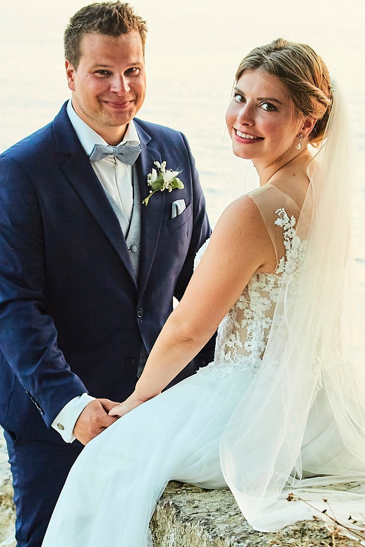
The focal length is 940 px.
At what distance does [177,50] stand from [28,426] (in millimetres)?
41905

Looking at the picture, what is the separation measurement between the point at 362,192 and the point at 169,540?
60.1 feet

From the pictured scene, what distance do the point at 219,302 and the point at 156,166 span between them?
117cm

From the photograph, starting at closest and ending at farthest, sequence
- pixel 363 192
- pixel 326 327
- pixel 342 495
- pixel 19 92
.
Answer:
pixel 342 495 → pixel 326 327 → pixel 363 192 → pixel 19 92

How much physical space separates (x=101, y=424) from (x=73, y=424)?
5.5 inches

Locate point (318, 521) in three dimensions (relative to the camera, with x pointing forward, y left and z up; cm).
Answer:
(273, -40, -73)

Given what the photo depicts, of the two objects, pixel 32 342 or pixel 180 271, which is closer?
pixel 32 342

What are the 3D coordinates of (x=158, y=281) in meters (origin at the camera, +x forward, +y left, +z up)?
(4.29, 0.11, -0.04)

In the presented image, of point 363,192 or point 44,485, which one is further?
point 363,192

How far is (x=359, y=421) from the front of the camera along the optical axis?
11.3 ft

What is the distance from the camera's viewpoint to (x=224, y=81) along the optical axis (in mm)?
34371

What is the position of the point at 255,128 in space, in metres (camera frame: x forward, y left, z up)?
(3.50, -0.27, 0.53)

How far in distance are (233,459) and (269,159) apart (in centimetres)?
115

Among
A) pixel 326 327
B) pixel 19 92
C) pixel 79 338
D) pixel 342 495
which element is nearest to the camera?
pixel 342 495

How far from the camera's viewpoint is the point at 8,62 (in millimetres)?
42806

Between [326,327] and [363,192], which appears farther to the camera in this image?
[363,192]

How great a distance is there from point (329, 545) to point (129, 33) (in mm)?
2330

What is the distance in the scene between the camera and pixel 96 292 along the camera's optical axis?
13.5ft

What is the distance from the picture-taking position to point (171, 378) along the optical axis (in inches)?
141

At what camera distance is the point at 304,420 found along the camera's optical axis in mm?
3274

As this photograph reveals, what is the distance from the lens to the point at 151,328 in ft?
13.8

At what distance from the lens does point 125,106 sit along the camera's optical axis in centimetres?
405

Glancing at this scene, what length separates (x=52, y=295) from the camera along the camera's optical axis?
13.5ft
